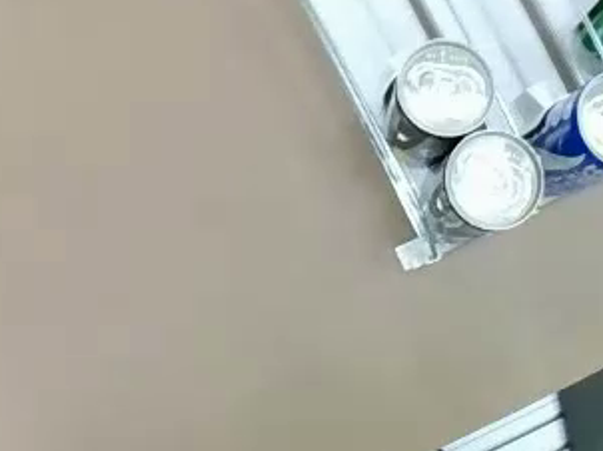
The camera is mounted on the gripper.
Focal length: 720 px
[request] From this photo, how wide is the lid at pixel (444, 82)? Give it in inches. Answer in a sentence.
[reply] The lid at pixel (444, 82) is roughly 2.0 inches across.
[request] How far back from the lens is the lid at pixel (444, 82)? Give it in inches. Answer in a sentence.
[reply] In camera coordinates, the lid at pixel (444, 82) has a depth of 14.0 inches.
